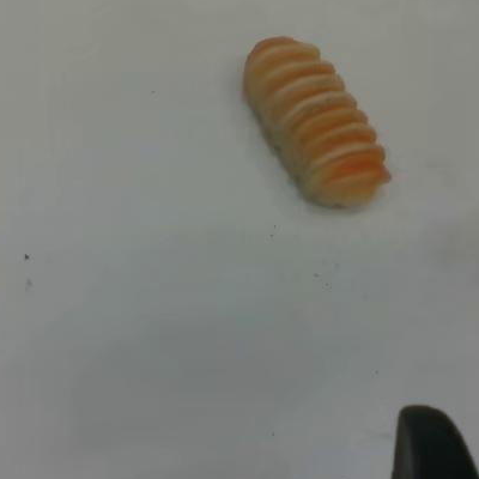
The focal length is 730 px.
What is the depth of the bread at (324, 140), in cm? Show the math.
Real size ~ 13.9 cm
Opposite edges: (260, 42), (365, 202)
Size in the image = sqrt((365 - 260)**2 + (202 - 42)**2) = 191 px
Distance from the camera = focal length * real size / size in the image = 730 * 13.9 / 191 = 53.1 cm
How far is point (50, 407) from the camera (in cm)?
42.8
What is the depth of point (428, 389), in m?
0.439
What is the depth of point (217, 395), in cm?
43.4
